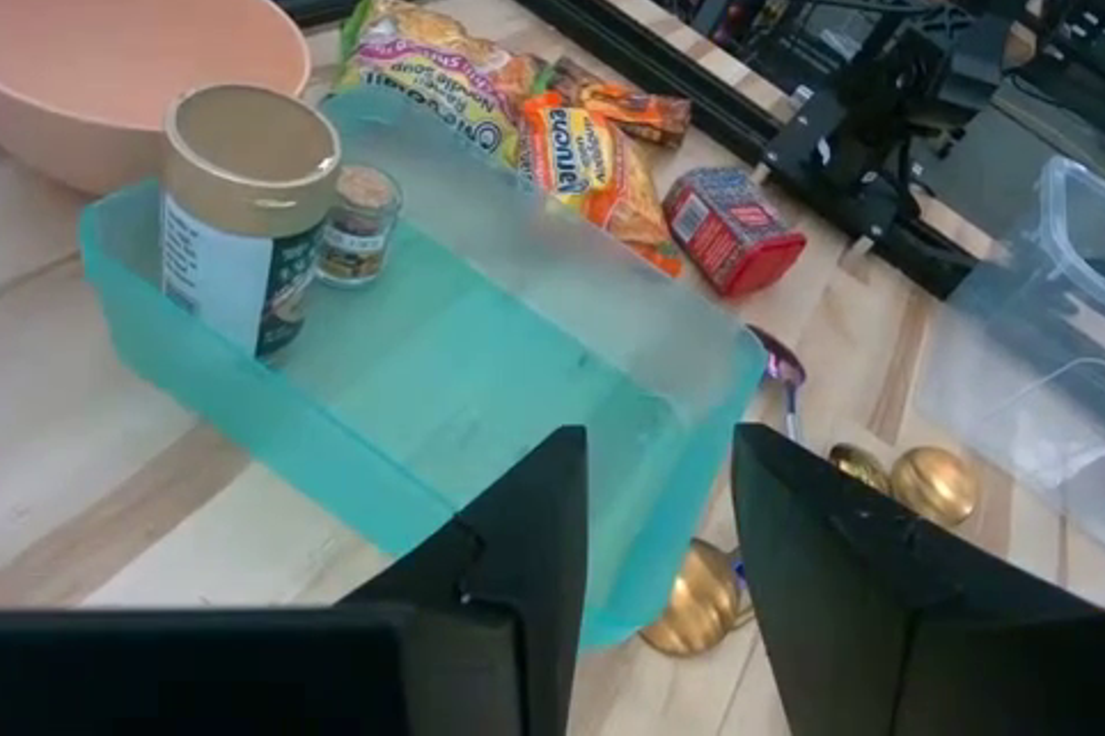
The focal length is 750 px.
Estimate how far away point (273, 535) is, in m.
0.288
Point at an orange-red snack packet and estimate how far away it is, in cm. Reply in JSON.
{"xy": [581, 161], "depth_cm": 47.7}
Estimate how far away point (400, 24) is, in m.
0.482
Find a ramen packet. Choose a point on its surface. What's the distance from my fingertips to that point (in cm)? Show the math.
Where the fingertips would meet: pixel (672, 460), depth: about 11.0 cm
Ramen packet: pixel (411, 56), depth: about 46.5 cm
Ahead = object depth - fingertip depth = 46.5 - 11.0 = 35.5 cm
Right of the fingertips: about -13.0 cm
Down from the fingertips: about -19.1 cm
Total distance = sqrt(ahead^2 + right^2 + down^2) = sqrt(35.5^2 + (-13.0)^2 + (-19.1)^2) = 42.4 cm
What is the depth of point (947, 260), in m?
0.637
